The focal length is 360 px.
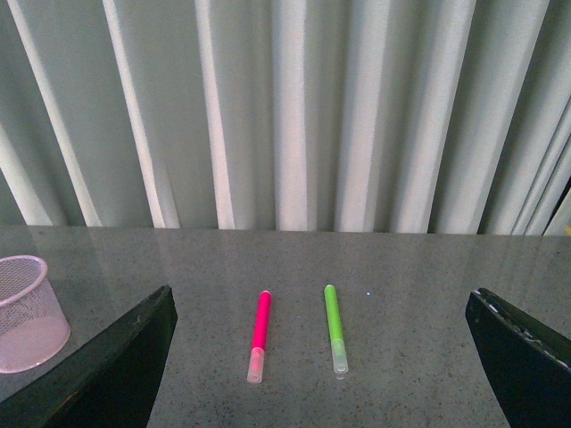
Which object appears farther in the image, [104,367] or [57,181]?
[57,181]

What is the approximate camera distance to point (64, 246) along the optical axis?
24.13 inches

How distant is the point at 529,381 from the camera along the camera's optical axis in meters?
0.08

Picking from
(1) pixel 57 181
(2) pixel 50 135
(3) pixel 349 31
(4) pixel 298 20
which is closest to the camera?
(4) pixel 298 20

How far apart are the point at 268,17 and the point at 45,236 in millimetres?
540

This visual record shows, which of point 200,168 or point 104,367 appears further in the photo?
point 200,168

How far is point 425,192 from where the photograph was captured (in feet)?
1.98

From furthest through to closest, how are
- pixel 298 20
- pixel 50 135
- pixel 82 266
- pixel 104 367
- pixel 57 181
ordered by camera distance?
1. pixel 57 181
2. pixel 50 135
3. pixel 82 266
4. pixel 298 20
5. pixel 104 367

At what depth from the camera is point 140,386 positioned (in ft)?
0.27

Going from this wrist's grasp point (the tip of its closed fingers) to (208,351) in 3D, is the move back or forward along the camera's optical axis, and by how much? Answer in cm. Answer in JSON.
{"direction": "forward", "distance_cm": 31.4}

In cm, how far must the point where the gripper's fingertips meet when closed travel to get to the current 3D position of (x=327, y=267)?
46.4

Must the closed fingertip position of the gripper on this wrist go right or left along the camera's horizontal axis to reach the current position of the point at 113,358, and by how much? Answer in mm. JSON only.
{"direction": "left", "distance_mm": 42}

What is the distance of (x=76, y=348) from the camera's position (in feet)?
1.37

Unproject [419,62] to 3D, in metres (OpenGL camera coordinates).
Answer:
(0.202, 0.235, -0.533)

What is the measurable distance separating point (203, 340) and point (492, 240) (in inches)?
20.36

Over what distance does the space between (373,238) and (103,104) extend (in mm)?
512

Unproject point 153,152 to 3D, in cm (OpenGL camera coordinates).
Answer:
(-21.8, 11.0, -58.6)

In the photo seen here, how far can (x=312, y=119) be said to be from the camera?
1.826 ft

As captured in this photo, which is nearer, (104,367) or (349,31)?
(104,367)

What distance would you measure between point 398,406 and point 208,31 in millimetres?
509

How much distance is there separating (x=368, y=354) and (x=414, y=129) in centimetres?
35.9

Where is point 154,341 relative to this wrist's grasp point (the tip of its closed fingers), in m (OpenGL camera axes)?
(-0.040, -0.008, 0.014)

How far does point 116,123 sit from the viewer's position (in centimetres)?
60.5

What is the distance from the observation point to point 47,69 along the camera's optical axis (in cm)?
51.4

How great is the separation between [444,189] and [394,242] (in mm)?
129

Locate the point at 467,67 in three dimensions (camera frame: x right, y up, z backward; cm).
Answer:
(27.2, 22.7, -52.9)

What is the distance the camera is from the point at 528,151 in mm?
551
